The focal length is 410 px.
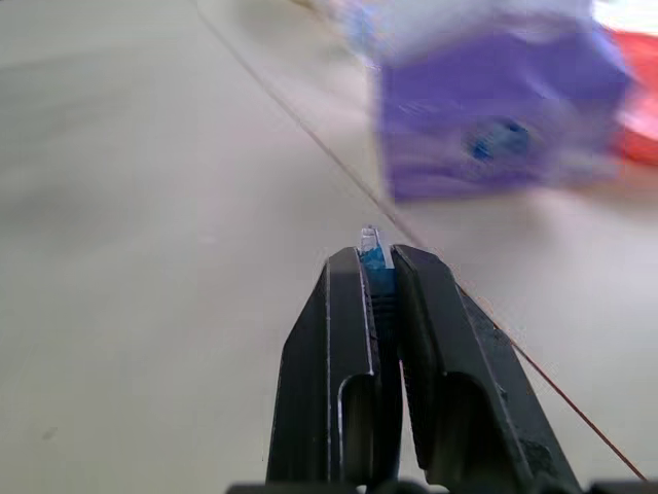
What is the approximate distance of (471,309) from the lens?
69mm

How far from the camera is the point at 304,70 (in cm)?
35.4

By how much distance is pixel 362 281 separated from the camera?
0.249 ft

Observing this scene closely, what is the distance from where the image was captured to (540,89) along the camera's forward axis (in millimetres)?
205

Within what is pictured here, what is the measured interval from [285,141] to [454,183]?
0.118 m

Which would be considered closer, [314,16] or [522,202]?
[522,202]

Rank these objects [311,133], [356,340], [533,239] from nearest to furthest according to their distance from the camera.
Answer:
[356,340]
[533,239]
[311,133]

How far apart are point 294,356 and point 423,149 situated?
0.184 meters

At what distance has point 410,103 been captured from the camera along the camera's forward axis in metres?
0.201

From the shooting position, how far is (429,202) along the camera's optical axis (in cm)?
23.2

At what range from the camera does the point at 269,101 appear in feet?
1.056

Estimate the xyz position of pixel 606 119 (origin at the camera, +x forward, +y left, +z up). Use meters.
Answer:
(0.213, -0.149, 0.067)

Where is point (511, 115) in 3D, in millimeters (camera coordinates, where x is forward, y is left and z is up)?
(208, -97, 67)

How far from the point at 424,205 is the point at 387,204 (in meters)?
0.021

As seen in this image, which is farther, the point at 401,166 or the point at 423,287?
the point at 401,166

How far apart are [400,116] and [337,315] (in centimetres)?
16.4

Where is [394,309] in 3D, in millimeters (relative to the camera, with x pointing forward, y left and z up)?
(76, -13, -12)

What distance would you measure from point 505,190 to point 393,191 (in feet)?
0.209

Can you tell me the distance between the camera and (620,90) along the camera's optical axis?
203 mm

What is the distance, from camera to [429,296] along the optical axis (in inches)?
2.72

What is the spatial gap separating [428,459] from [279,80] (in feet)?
1.107

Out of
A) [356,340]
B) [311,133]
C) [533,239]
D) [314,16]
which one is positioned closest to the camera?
[356,340]

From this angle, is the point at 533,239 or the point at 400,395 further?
the point at 533,239
